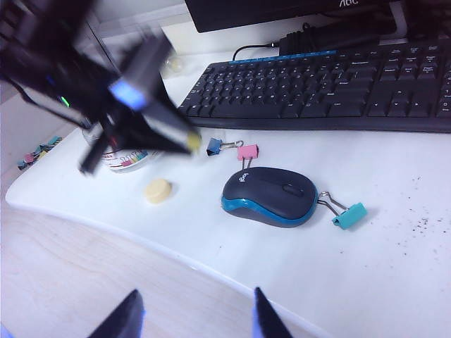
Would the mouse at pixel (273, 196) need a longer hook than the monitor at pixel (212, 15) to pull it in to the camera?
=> no
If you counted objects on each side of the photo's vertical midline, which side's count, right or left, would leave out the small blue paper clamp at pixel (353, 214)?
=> left
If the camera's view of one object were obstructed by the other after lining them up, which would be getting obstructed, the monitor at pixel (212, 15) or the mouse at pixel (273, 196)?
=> the monitor
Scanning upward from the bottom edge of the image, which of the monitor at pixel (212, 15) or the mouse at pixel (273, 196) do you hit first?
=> the mouse
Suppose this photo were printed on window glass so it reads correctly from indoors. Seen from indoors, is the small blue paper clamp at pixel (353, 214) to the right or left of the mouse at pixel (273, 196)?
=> right
